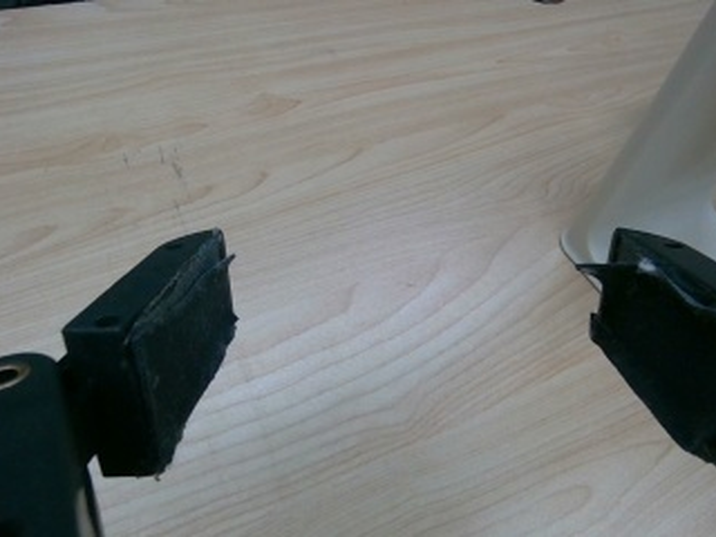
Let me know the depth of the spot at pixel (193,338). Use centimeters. 9.0 cm
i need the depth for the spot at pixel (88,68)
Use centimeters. 35.1 cm
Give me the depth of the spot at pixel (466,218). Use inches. 11.3 in
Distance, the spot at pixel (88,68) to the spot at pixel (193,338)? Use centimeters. 34.4 cm
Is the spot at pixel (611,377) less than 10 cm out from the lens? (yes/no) no
